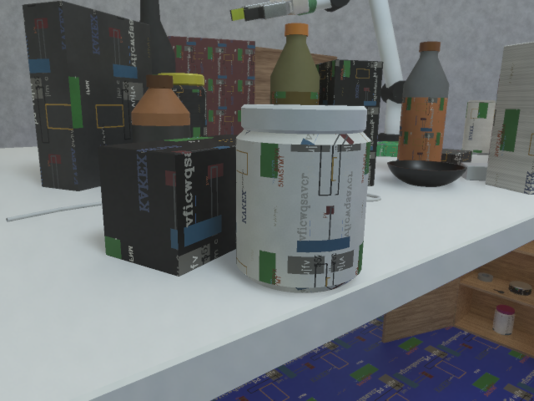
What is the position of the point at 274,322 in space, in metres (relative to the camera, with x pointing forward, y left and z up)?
(0.214, -0.004, -0.062)

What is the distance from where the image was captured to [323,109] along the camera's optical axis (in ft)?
0.718

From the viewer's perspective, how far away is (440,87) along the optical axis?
0.616m

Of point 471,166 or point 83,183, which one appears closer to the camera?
point 83,183

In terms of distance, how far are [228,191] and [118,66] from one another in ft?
1.127

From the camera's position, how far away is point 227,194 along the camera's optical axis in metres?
0.296

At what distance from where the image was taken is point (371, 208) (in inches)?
17.59

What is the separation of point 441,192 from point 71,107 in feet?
1.523

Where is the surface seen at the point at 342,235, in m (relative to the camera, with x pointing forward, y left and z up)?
(0.236, -0.043, -0.020)

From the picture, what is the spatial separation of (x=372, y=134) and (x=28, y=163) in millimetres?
579

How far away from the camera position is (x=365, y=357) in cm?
171.9

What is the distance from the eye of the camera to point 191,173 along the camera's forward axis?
260 millimetres

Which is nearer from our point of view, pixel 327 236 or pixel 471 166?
pixel 327 236

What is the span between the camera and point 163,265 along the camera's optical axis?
0.268m

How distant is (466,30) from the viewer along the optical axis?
3328 mm

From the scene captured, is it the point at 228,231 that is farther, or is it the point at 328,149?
the point at 228,231

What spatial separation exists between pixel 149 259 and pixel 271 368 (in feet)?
0.358
